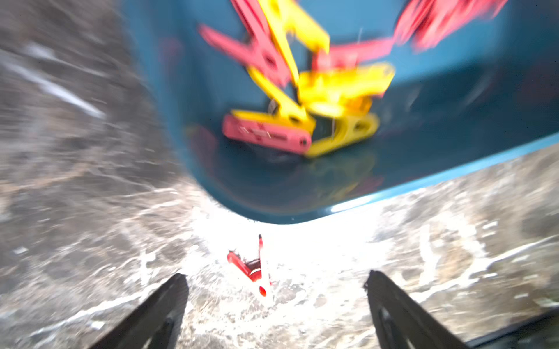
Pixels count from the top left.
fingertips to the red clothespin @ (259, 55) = 118 mm.
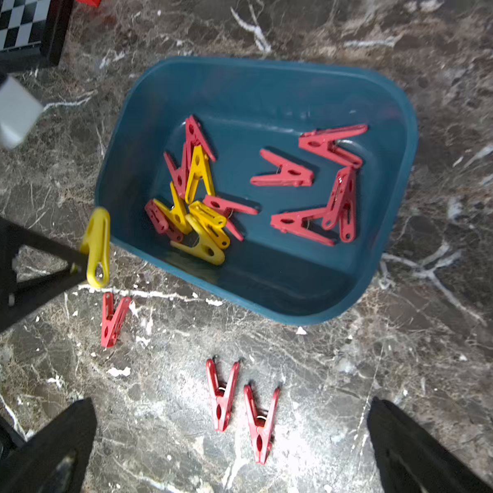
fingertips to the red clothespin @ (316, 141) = 212 mm.
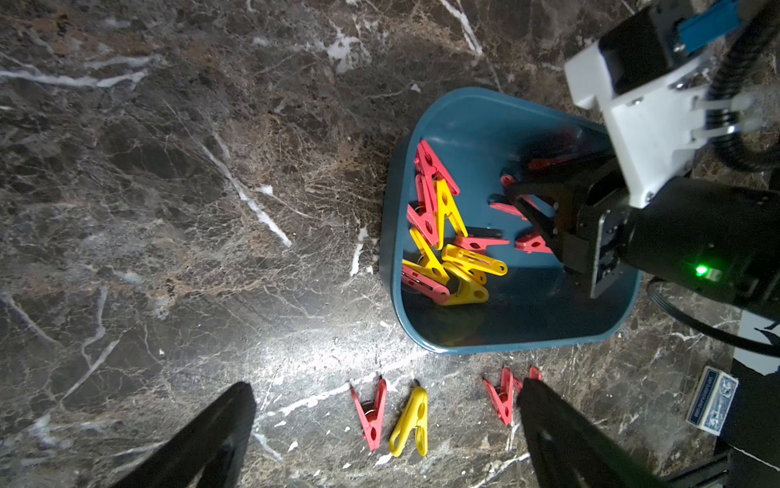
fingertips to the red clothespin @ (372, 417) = 172 mm.
